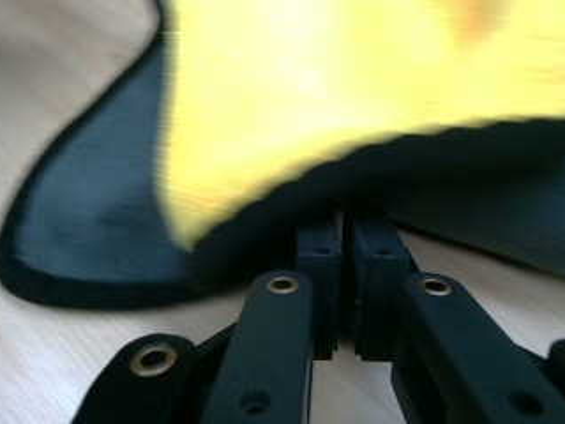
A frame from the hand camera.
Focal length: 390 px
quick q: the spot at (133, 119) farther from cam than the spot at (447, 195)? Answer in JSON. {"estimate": true}
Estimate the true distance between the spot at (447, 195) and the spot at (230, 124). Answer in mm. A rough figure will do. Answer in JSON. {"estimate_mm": 70}
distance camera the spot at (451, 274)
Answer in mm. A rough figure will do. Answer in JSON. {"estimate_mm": 133}
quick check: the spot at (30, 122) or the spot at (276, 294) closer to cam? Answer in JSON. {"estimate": "spot at (276, 294)"}
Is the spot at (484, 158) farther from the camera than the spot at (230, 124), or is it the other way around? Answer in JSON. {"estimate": "spot at (230, 124)"}
